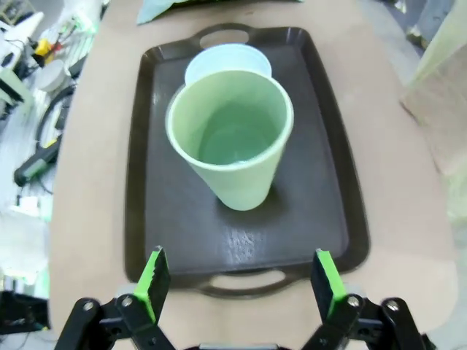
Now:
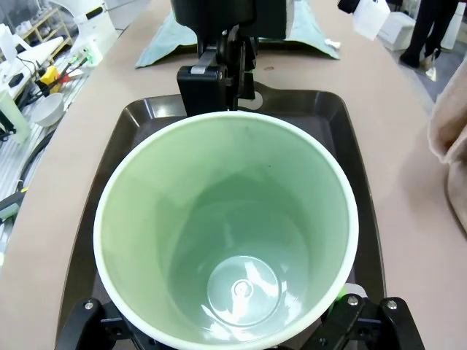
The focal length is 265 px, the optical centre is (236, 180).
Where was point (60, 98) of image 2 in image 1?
[60, 64]
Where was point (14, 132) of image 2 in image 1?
[22, 102]
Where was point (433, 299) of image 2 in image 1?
[389, 161]
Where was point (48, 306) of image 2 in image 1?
[107, 212]
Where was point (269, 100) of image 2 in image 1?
[253, 36]
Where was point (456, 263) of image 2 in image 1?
[405, 139]
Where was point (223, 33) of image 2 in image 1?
out of view
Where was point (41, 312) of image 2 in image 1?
[100, 220]
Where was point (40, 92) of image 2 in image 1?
[36, 64]
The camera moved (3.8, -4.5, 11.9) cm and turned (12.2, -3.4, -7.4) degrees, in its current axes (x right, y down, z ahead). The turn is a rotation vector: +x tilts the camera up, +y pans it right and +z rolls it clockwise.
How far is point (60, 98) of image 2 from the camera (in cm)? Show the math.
In image 1: (60, 64)
Lens distortion: too large to triangulate
Depth by eye ≈ 59.3 cm
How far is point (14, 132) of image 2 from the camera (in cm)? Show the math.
In image 1: (22, 102)
Lens distortion: too large to triangulate
Depth by eye ≈ 52.2 cm
